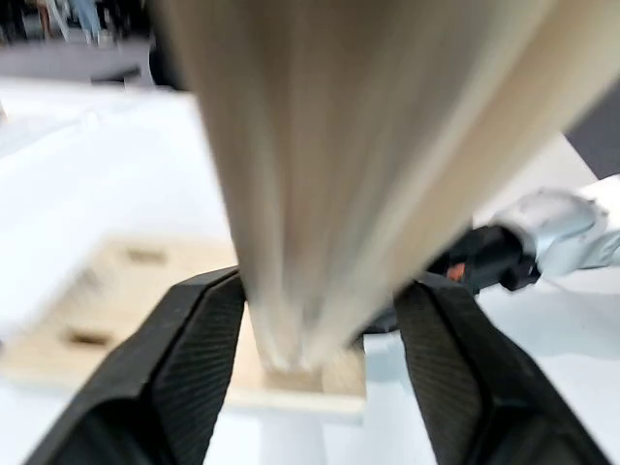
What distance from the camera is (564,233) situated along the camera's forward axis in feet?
0.645

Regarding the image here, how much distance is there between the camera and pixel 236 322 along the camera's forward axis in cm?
8.1

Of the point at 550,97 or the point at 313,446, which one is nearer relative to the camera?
the point at 550,97

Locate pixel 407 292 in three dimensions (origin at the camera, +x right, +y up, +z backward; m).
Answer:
(0.024, -0.010, -0.077)

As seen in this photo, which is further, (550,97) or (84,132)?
(84,132)

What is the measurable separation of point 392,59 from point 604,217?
0.806ft

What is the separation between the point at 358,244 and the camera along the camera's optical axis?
6.4cm

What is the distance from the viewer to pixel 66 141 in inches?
15.55

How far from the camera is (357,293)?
0.081 meters

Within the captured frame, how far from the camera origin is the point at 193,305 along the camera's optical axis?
0.064 m

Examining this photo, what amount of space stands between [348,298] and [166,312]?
4.6cm

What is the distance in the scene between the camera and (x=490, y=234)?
7.88 inches

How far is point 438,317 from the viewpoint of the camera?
0.064 m

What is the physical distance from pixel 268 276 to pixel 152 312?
0.027m

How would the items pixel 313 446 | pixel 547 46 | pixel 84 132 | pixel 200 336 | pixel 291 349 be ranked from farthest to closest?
1. pixel 84 132
2. pixel 313 446
3. pixel 291 349
4. pixel 200 336
5. pixel 547 46

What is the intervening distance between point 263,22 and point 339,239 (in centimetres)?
3.9

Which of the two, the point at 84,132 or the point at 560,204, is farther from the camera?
the point at 84,132

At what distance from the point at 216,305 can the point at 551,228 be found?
22.4cm

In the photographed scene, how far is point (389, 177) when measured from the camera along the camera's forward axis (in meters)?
0.053

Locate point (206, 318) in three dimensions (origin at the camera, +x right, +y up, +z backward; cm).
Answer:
(-2.4, -1.5, -6.5)

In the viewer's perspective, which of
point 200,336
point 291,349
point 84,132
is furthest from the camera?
point 84,132

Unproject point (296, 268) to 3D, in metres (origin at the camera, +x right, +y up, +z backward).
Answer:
(-0.005, -0.004, -0.073)

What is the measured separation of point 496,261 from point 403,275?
0.512 feet
